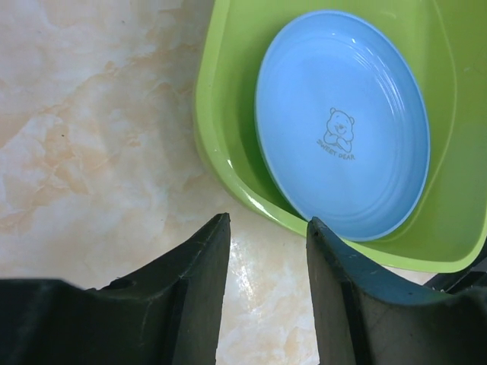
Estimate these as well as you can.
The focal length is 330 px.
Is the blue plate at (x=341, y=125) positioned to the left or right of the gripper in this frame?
right
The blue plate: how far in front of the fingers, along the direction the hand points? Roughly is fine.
152 millimeters
